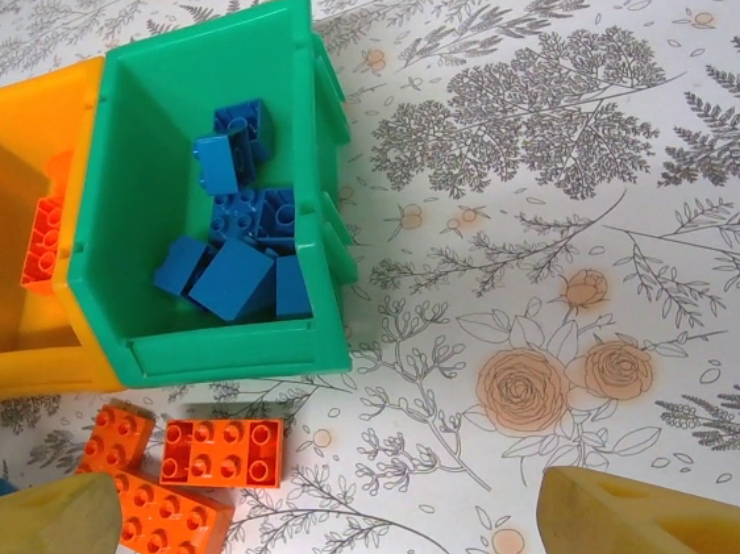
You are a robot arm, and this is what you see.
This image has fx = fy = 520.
Is the gripper's right side, from the camera's view, the side facing the blue brick at <235, 288>?
no
Does a leftward nudge carry the blue brick at <235, 288> away from the centre or toward the centre of the image?
away from the centre
